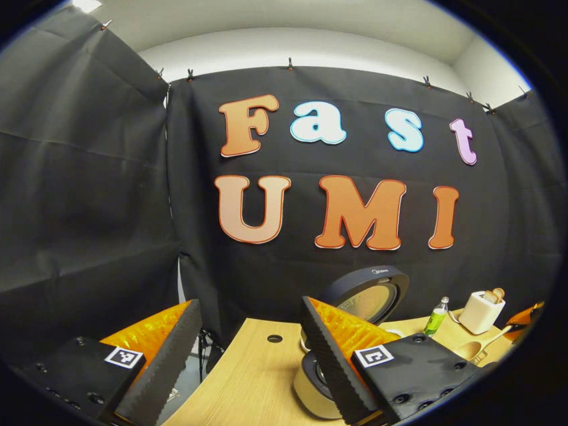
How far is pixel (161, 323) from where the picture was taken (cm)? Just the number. 9.5
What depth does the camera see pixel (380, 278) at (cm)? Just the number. 34.0
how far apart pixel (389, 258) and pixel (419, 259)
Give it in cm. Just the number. 16.6
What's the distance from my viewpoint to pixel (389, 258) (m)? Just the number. 0.813
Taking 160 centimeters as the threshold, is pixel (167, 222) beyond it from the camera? No
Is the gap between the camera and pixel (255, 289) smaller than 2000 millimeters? Yes
